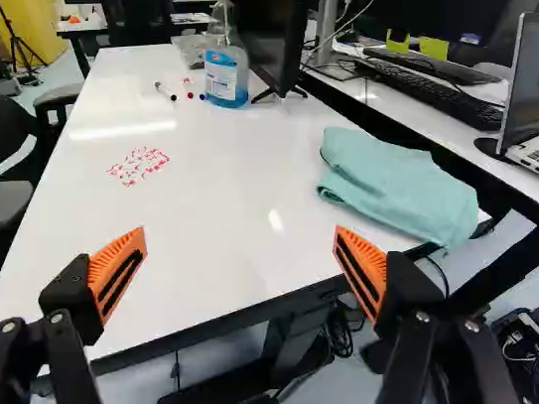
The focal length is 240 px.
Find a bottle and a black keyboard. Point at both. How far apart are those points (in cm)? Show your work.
Bottle: at (225, 57), depth ≈ 50.7 cm
Black keyboard: at (453, 72), depth ≈ 74.0 cm
Gap in the image plane ≈ 71.7 cm
Depth gap = 74.0 − 50.7 = 23.3 cm
Total distance = √(gap in the image plane² + depth gap²) = √(71.7² + 23.3²) = 75.4 cm
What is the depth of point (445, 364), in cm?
10.4
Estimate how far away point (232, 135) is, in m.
0.479
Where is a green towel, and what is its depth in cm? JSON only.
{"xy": [393, 184], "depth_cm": 31.3}
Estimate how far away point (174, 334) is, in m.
0.210
